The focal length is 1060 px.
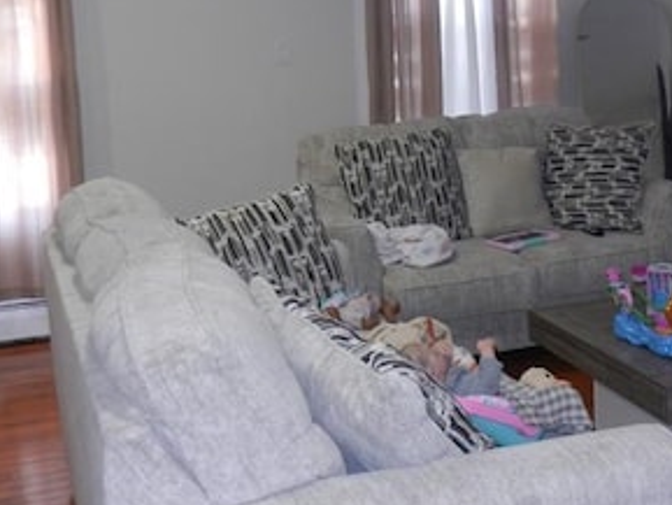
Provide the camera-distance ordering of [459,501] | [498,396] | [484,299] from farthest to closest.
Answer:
[484,299] > [498,396] > [459,501]

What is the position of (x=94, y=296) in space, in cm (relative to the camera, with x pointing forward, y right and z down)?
(223, -48, 8)

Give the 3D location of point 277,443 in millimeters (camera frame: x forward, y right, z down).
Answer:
(1608, -81, 277)

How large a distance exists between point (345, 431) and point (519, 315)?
243cm

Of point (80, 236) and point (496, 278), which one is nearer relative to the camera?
point (80, 236)

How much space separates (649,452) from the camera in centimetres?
161

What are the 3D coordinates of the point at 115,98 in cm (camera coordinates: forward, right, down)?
(507, -102, -72)

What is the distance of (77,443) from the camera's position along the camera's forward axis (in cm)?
221

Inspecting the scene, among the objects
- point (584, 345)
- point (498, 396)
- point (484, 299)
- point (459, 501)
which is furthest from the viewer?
point (484, 299)

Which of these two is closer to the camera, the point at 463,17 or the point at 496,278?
the point at 496,278

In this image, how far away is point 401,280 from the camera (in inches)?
157

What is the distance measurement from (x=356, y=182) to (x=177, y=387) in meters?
2.86

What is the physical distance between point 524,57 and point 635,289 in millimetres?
2606

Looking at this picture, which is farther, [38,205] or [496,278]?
[38,205]

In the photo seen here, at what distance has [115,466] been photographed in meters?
1.55

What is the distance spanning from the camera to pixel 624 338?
9.86ft

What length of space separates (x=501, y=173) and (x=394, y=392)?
2.91 metres

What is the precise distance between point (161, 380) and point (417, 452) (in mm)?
416

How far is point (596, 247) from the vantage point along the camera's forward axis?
4.15 metres

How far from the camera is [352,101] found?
5.33 meters

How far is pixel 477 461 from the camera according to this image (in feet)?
5.34

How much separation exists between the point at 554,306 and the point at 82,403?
217cm

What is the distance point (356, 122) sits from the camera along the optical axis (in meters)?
5.35
